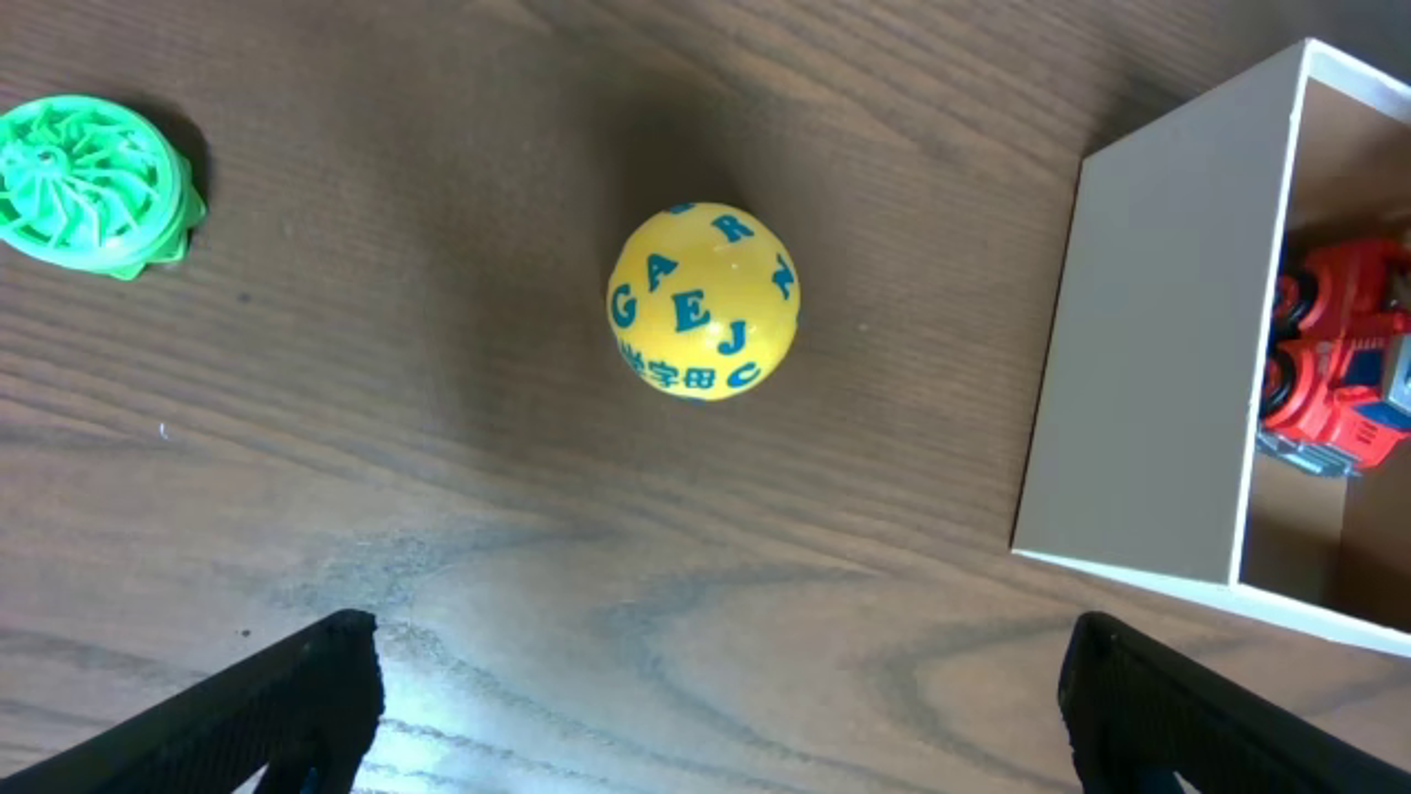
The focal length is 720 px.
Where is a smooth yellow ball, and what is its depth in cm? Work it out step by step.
Position in the image: (702, 285)
Edge pixels: (666, 391), (742, 213)
Apparent size = √((742 - 666)² + (391 - 213)²) = 194 px
Real size ≈ 6.2 cm
Distance from the camera = focal length · real size / apparent size = 720 · 6.2 / 194 = 23.0 cm
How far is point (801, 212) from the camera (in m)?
0.296
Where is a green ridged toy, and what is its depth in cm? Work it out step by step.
Position in the image: (100, 201)
Edge pixels: (102, 100), (102, 274)
Apparent size = 274 - 100 = 174 px
Real size ≈ 5.3 cm
Distance from the camera = focal length · real size / apparent size = 720 · 5.3 / 174 = 21.9 cm
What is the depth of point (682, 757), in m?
0.265
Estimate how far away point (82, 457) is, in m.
0.226
